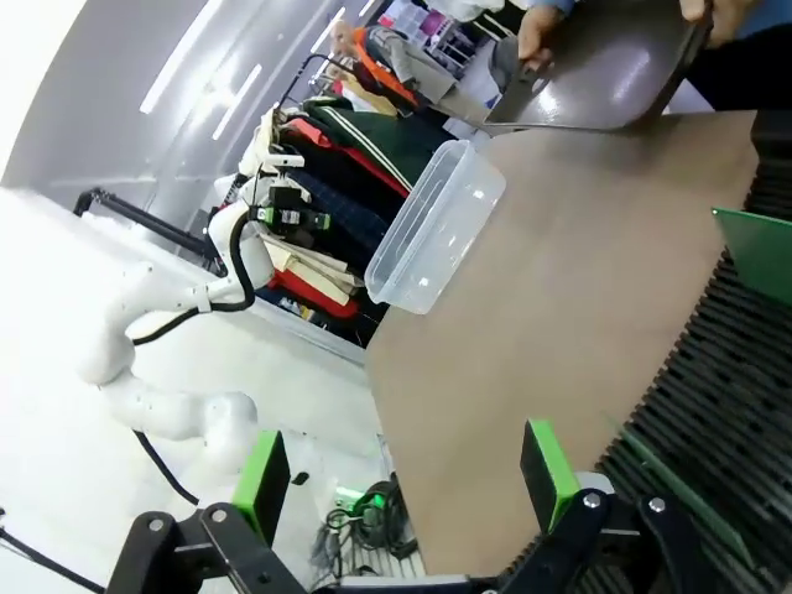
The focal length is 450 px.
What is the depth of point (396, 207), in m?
1.955
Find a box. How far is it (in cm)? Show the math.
Location: (439, 228)
Endpoints: (389, 303), (480, 155)
Size in pixels = √((480 - 389)² + (303 - 155)²) = 174 px
Actual size ≈ 29.7 cm
Distance = focal length · actual size / size in pixels = 450 · 29.7 / 174 = 76.8 cm
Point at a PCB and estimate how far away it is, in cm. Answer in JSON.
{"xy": [755, 254], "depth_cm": 21.1}
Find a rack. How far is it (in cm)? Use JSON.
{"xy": [730, 410], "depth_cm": 22.4}
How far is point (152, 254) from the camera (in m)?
2.034
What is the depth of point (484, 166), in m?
0.720
